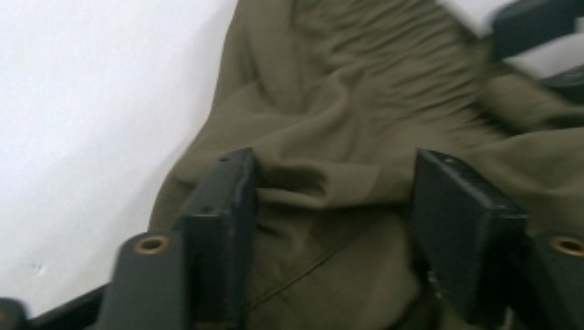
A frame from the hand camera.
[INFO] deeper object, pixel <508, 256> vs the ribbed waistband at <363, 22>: the ribbed waistband at <363, 22>
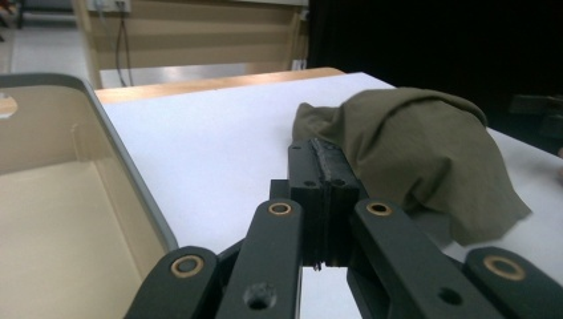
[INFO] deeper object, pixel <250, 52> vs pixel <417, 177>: pixel <250, 52>
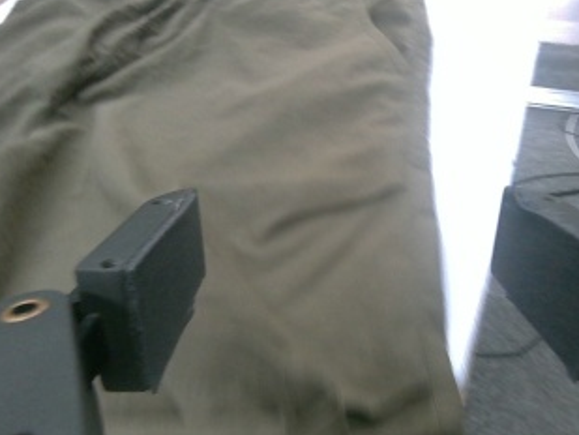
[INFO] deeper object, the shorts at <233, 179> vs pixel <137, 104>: pixel <137, 104>
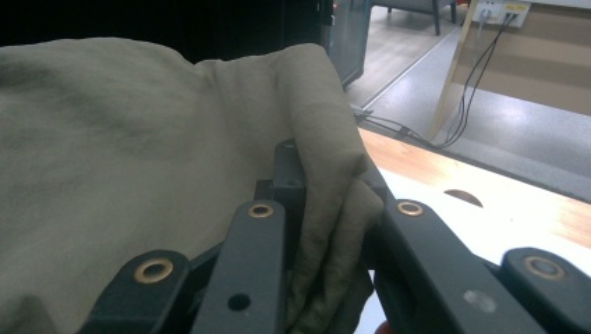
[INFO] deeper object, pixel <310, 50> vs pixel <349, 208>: pixel <310, 50>
